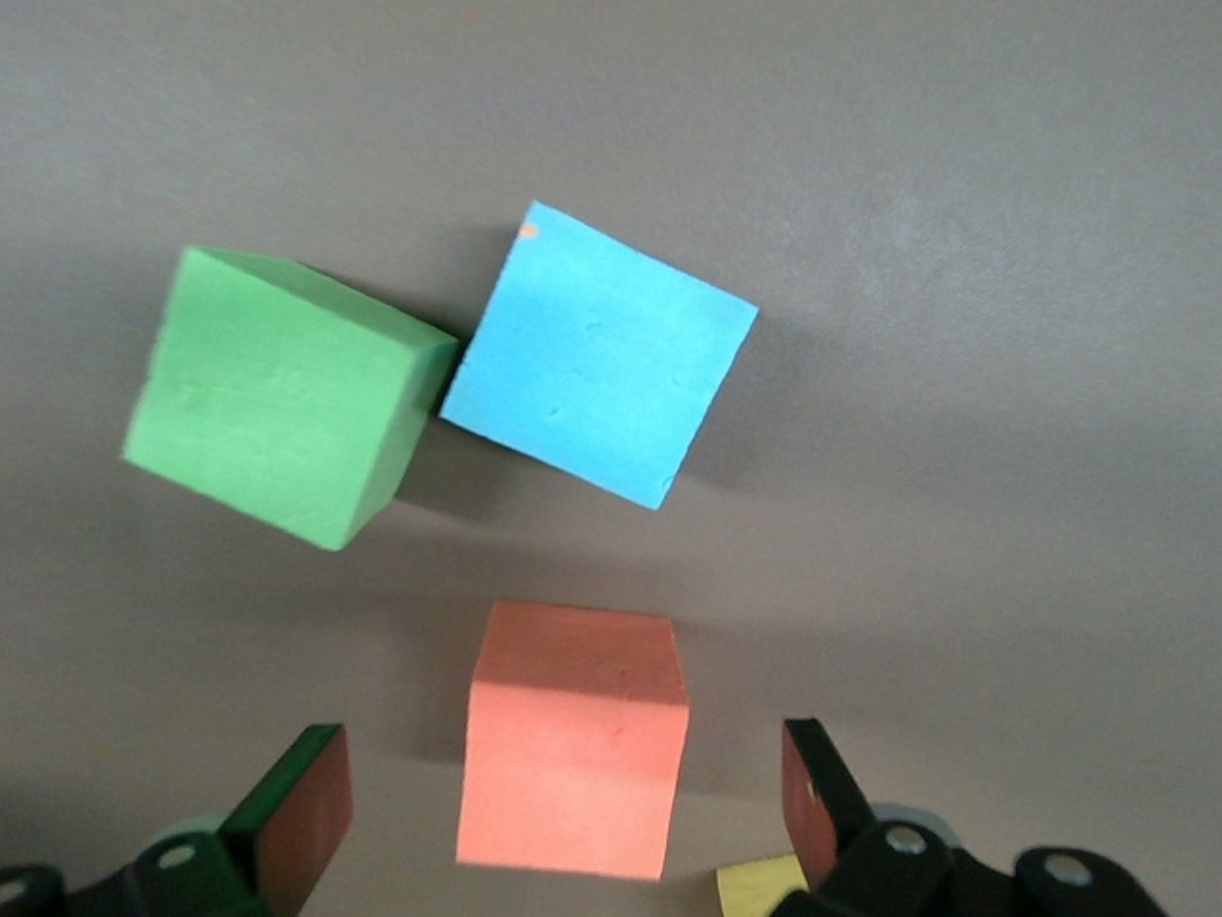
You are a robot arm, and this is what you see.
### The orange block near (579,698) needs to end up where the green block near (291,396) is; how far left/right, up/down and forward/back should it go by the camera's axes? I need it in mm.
72 mm left, 83 mm up, 20 mm back

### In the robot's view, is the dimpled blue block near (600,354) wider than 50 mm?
yes

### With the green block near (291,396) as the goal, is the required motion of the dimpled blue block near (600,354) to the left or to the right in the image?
left

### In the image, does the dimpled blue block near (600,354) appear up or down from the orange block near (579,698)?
up

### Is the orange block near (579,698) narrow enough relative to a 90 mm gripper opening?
yes

